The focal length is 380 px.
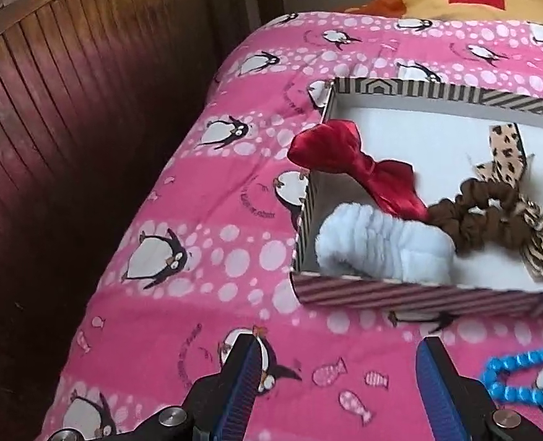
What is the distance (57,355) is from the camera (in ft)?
1.200

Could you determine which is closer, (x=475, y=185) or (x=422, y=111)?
(x=475, y=185)

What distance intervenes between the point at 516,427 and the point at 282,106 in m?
0.351

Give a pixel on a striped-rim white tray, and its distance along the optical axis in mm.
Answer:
[497, 299], 186 mm

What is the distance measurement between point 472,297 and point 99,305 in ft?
0.827

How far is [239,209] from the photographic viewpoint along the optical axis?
293 millimetres

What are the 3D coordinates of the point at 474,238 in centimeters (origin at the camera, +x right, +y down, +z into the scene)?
(13.6, 1.0, 23.1)

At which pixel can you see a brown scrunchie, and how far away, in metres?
(477,216), 0.232 metres

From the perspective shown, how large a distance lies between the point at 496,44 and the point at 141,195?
20.95 inches

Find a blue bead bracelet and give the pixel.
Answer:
(537,377)

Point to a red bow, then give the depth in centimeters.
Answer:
(360, 169), 26.1 centimeters

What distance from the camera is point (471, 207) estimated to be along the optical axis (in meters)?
0.239

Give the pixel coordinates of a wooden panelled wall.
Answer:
(1, 116)

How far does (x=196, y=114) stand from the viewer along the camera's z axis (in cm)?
63.8

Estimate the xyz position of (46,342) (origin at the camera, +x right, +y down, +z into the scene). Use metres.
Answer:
(-0.252, 0.123, 0.351)

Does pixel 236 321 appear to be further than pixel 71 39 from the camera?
No

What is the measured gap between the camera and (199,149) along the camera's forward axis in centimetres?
34.4

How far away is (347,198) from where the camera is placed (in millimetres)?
285

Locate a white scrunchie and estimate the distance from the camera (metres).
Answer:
[381, 247], 0.209 metres

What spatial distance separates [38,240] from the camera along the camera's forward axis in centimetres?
34.3

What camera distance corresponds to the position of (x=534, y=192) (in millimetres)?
263

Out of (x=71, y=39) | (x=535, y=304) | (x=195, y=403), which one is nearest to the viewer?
(x=195, y=403)

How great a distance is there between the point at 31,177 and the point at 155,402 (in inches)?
10.21
